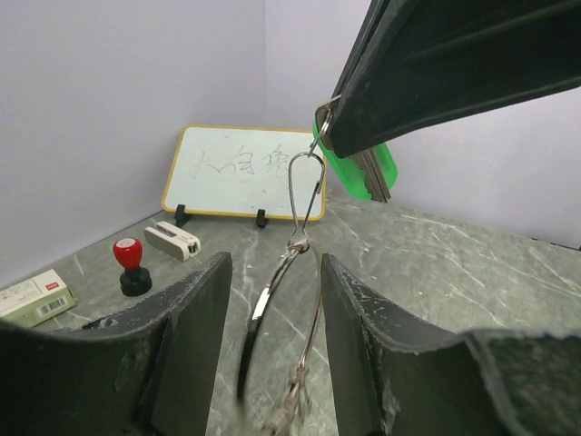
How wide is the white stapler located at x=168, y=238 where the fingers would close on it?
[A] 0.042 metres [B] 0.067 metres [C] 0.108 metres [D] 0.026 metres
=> A
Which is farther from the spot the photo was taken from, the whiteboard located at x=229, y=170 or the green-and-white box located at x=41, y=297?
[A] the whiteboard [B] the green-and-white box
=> A
